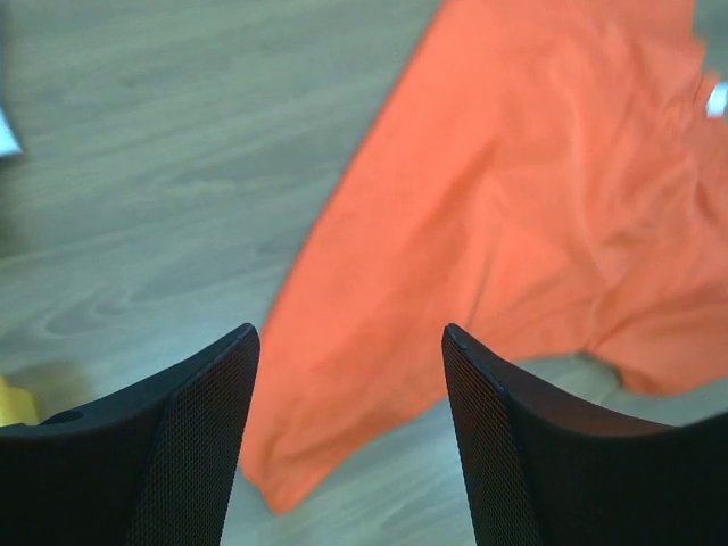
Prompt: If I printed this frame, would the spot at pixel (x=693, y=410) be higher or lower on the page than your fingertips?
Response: Lower.

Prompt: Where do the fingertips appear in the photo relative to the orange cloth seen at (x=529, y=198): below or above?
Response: Below.

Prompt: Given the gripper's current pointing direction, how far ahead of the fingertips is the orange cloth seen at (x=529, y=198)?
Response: Approximately 20.1 centimetres.

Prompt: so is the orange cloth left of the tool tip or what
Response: No.

